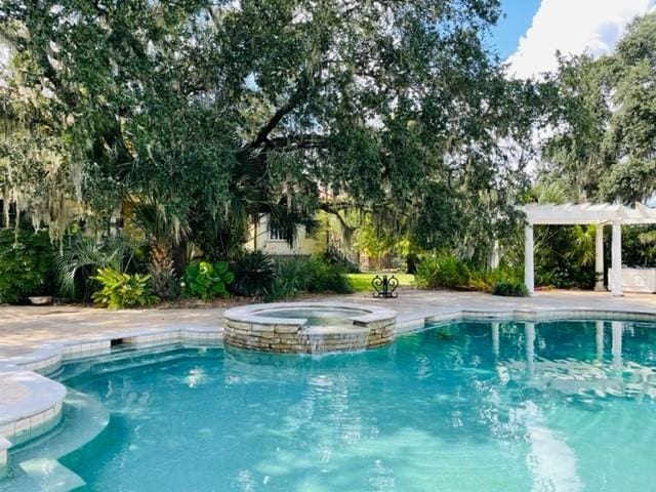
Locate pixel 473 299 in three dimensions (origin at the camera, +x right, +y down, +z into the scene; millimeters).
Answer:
(3765, 1397, 13211)

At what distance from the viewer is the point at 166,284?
11.8m

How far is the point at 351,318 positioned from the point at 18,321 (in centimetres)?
587

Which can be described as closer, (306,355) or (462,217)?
(306,355)

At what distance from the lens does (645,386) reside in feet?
20.3

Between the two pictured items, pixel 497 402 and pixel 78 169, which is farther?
pixel 78 169

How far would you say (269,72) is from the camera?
9.15 meters

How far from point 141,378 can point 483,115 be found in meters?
8.13

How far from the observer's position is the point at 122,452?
4.19 metres

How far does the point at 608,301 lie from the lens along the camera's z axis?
502 inches

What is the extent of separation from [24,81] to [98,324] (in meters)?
4.20

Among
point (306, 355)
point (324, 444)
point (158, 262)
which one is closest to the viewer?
point (324, 444)

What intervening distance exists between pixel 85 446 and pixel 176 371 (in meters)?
2.50

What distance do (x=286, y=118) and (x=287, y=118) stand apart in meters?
0.05

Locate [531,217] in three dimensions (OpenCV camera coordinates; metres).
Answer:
(5.56, -0.77, 13.91)

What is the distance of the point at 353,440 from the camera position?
4.52m

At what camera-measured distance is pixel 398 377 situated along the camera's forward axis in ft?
21.5

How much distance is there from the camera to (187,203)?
9.08m

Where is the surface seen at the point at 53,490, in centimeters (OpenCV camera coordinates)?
(-188, 168, 349)

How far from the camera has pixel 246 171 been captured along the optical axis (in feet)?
36.9

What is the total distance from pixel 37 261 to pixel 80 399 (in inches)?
291

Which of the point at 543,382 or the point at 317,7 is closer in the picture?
the point at 543,382

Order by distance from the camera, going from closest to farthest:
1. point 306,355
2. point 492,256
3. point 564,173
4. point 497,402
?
point 497,402 < point 306,355 < point 492,256 < point 564,173
